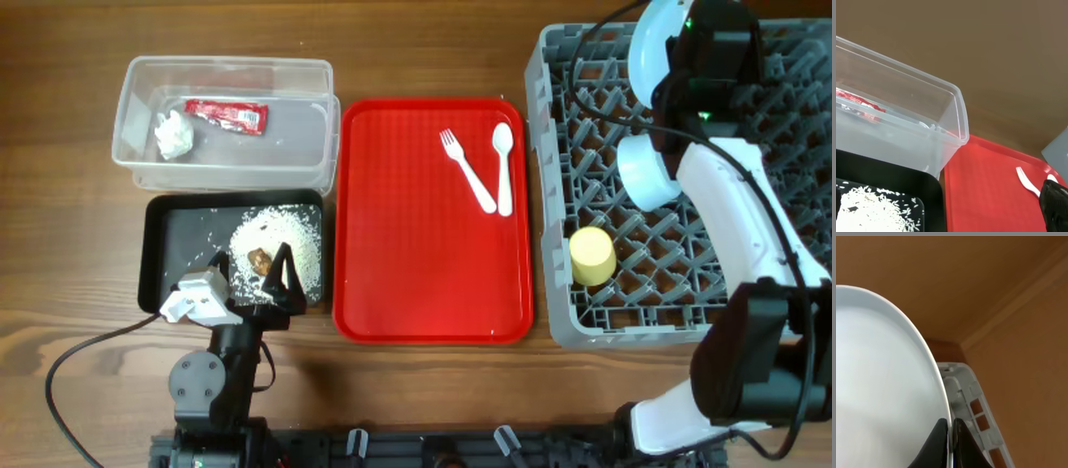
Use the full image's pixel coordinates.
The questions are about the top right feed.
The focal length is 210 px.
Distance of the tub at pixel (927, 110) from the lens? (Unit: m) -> About 0.434 m
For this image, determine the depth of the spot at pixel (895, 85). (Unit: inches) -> About 15.8 in
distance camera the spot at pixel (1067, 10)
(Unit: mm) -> About 537 mm
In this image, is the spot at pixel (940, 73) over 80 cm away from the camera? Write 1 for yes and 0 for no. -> 0
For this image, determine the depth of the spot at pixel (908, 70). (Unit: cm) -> About 38.8 cm
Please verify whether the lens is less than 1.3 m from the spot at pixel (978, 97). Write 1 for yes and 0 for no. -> 1
